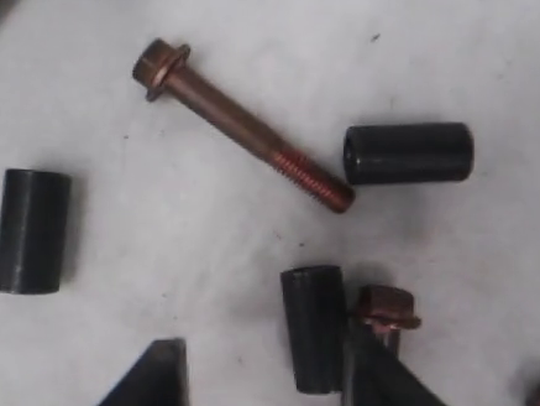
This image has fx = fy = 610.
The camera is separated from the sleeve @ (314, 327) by 16.3 cm.
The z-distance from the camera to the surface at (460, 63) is 18.4 cm.
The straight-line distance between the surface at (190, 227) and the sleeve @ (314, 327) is 4.6 cm.
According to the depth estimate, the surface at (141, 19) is 17.8 cm from the camera.
